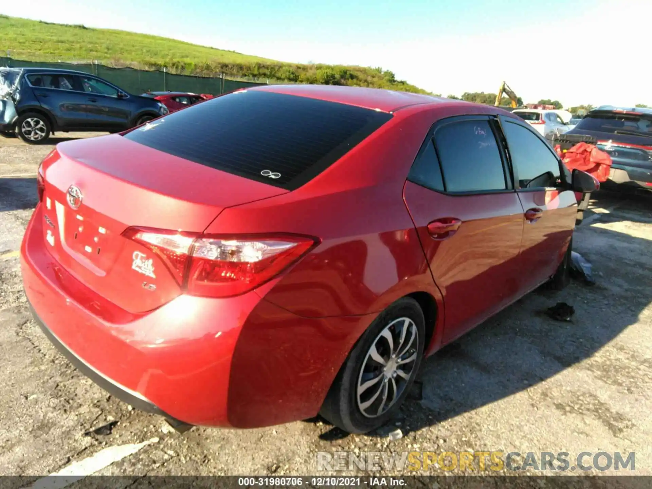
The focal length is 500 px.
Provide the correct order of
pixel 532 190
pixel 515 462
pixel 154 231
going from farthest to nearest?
pixel 532 190 → pixel 515 462 → pixel 154 231

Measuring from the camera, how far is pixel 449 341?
9.81 ft

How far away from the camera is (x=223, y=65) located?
52750 mm

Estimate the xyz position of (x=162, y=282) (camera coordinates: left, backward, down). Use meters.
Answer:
(0.59, -1.79, 0.14)

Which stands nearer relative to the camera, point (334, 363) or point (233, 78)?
point (334, 363)

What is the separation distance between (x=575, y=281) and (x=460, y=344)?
7.56 feet

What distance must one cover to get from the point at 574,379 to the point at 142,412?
2.71 m

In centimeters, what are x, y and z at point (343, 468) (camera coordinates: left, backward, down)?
(-8, -233, 105)

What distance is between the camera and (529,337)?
3857 millimetres

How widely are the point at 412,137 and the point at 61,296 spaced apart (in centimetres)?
177

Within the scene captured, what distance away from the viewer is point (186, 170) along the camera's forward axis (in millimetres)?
2055

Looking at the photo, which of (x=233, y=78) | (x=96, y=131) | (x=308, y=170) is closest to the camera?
(x=308, y=170)

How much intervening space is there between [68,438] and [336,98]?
2201 mm

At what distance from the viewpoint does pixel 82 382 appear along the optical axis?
2672 mm

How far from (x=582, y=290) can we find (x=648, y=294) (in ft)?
2.33

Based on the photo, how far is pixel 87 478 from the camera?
208cm

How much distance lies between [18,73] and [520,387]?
12.0 m

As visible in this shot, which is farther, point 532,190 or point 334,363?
point 532,190

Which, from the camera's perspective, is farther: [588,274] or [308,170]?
[588,274]

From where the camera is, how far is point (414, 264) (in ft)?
7.66

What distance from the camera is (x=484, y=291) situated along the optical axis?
3.10 meters

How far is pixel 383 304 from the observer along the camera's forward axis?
2.18 m

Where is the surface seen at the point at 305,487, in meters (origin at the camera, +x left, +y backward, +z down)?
(0.09, -2.19, 1.07)
